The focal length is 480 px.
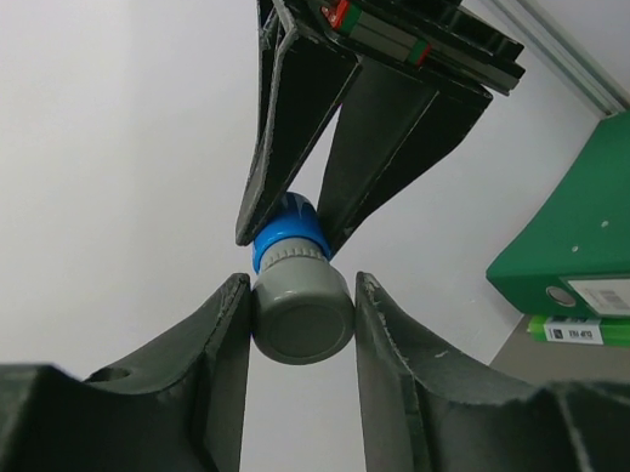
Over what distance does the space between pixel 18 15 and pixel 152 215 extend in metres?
0.256

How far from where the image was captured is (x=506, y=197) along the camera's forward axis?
1.984ft

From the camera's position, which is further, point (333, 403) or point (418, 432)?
point (333, 403)

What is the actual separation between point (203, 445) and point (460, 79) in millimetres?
128

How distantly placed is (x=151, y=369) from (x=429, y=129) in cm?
11.6

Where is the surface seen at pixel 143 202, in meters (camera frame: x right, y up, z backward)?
(-0.187, 0.037, -0.510)

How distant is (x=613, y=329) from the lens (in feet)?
1.497

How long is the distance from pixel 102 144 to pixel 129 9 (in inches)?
6.18

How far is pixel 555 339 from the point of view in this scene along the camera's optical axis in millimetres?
524

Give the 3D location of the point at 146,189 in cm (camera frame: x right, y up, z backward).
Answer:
(-18.5, 5.1, -51.1)

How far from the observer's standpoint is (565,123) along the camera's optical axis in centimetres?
62.7

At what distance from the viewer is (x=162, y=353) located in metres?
0.085

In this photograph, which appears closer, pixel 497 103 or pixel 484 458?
pixel 484 458

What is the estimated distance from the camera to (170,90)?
0.520m

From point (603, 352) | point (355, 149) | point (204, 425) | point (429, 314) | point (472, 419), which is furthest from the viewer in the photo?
point (429, 314)

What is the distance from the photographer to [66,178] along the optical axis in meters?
0.493

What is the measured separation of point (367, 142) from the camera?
0.547 ft

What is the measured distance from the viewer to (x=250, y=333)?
13.6 centimetres

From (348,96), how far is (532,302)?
0.436m

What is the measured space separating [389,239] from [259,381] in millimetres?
222

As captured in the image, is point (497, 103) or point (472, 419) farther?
point (497, 103)

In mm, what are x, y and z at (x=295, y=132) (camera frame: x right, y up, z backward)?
(-6, 32, -147)

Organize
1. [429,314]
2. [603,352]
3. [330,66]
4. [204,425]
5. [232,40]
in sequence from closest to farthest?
[204,425] → [330,66] → [603,352] → [232,40] → [429,314]
